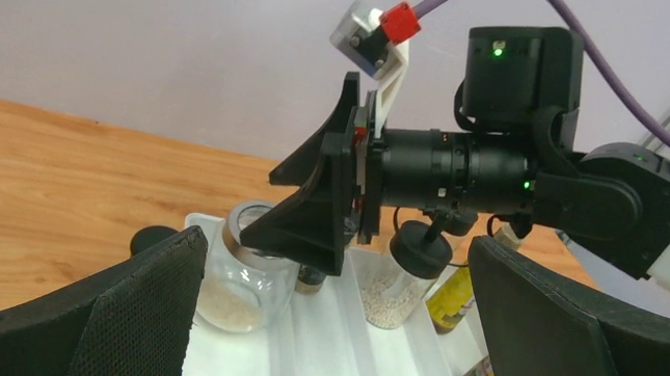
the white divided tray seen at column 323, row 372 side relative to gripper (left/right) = Left
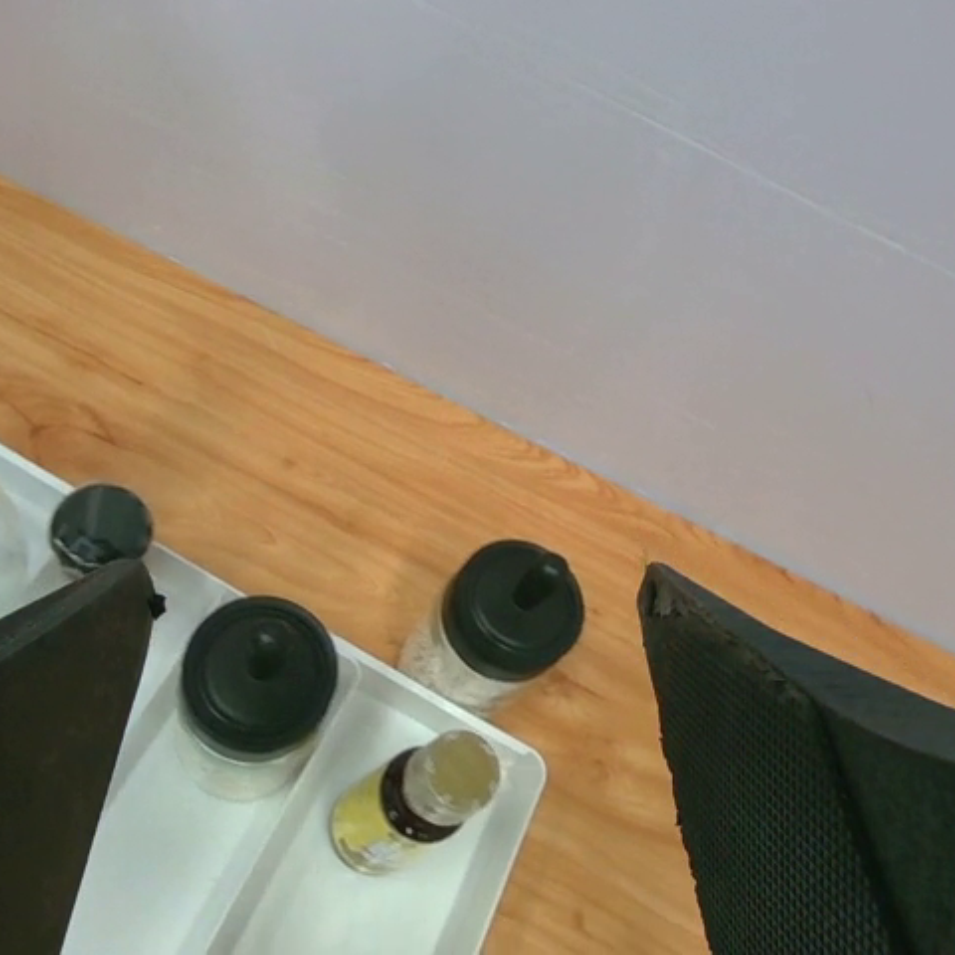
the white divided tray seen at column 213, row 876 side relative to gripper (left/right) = Left
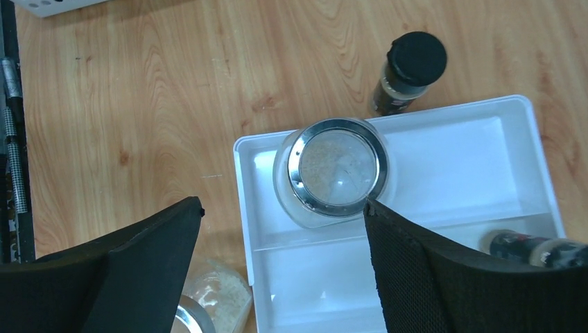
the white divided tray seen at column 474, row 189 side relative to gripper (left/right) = Right
